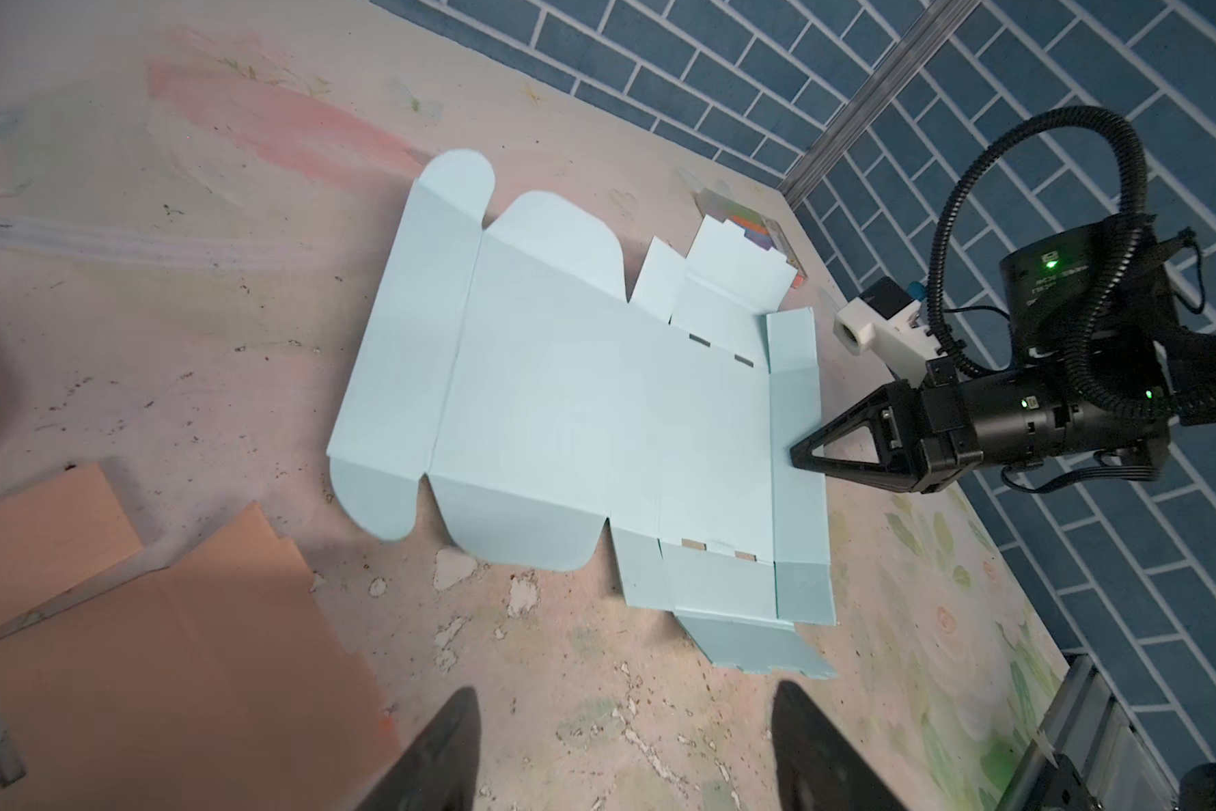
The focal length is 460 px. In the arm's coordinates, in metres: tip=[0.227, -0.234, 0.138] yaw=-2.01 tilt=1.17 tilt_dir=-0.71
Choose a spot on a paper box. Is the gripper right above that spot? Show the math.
Paper box: at (574, 408)
Where the gripper would land: (443, 750)
Error right in the picture: about 0.039 m
Error up in the picture: about 0.167 m
Picture right, in the arm's axes = (cos(yaw), sin(yaw)) = (cos(-2.01), sin(-2.01)) = (-0.425, -0.905)
Picture up, in the arm's axes = (-sin(yaw), cos(yaw)) = (0.905, -0.425)
Move = error right * picture right + error up * picture up = 0.039 * (-0.425, -0.905) + 0.167 * (0.905, -0.425) = (0.135, -0.106) m
Goal = tip + move = (0.227, -0.234) + (0.135, -0.106) = (0.362, -0.340) m
Length of the move = sqrt(0.135^2 + (-0.106)^2) = 0.172 m
Lined up (within 0.02 m)? 0.172 >= 0.02, so no
